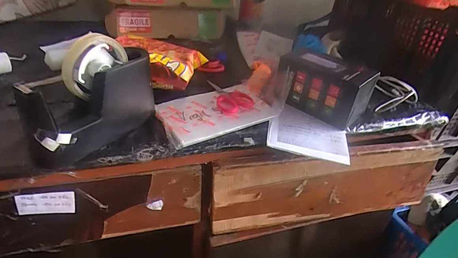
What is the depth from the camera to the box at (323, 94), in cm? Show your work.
Opposite edges: (278, 69), (368, 102)
Real size parallel to the image plane ≈ 17.3 cm
Size in pixels = √((368 − 278)² + (102 − 69)²) = 96 px
Focal length ≈ 300 px
Distance from the camera = focal length × real size / size in pixels = 300 × 17.3 / 96 = 54.1 cm
